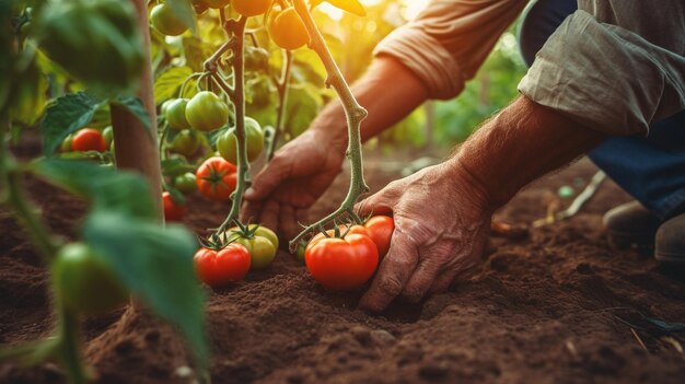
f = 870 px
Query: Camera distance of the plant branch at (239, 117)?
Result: About 91.5cm.
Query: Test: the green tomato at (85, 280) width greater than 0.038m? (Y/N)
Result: Y
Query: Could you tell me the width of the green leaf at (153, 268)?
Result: 4.9cm
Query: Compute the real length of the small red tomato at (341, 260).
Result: It measures roughly 6.8cm.
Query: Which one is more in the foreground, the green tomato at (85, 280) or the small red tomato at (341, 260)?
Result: The green tomato is closer to the camera.
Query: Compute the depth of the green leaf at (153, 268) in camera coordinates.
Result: The green leaf at (153, 268) sits about 51.8cm away.
